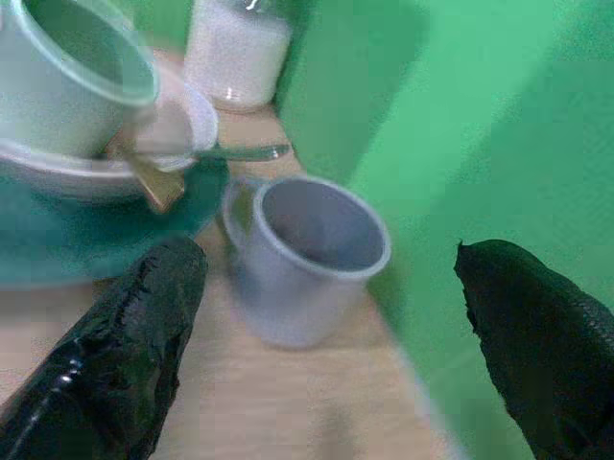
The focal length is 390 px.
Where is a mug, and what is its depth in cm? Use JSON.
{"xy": [288, 306], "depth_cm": 20.8}
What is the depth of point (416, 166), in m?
0.245
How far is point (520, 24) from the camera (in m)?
0.188
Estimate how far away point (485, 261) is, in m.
0.088
